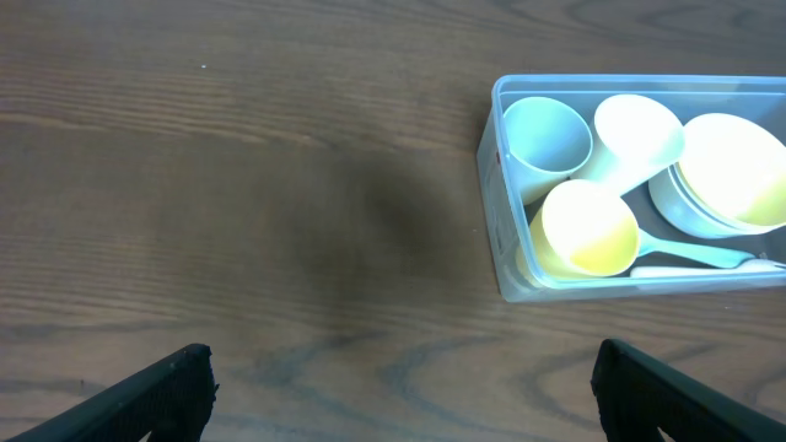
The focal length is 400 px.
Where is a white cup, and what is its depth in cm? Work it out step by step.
Position in the image: (636, 128)
Endpoints: (593, 131), (674, 162)
Size in the image = √((674 − 593)² + (162 − 131)²) = 87 px
Real size ≈ 7.0 cm
Distance = focal length × real size ÷ size in the image = 400 × 7.0 ÷ 87 = 32.2 cm
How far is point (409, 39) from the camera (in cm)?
47.9
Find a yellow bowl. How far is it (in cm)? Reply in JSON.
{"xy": [732, 161], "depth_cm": 37.8}
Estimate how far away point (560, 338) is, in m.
0.348
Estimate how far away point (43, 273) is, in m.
0.335
